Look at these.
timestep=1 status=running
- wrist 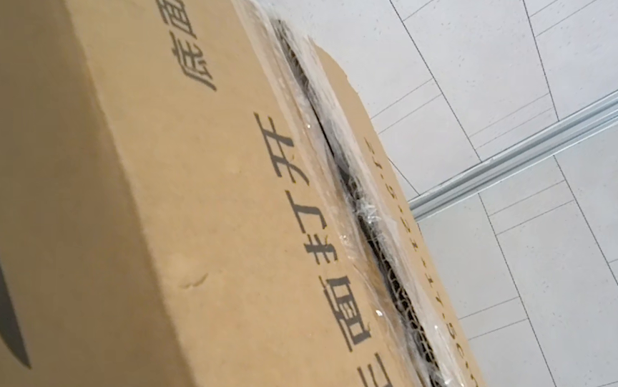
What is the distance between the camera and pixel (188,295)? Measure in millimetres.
85 millimetres
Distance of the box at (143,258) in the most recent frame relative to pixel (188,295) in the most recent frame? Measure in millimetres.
10 millimetres
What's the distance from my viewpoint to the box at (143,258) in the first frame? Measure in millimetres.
83 millimetres
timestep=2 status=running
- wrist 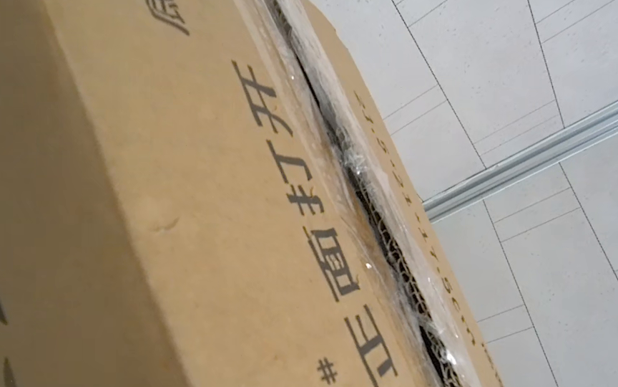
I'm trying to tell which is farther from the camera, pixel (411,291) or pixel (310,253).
Pixel (411,291)
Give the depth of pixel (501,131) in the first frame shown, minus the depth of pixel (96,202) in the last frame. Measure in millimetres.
769 millimetres
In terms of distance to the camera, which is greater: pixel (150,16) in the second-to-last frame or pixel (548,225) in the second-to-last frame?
Pixel (548,225) in the second-to-last frame
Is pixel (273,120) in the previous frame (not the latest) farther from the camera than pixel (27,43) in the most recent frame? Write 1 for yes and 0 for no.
1
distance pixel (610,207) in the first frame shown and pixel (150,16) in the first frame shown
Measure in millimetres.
841 millimetres
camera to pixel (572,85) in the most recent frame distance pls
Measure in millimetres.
774 millimetres
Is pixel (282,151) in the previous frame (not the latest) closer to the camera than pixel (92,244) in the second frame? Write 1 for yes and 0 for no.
0
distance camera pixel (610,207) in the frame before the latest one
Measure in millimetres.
781 millimetres
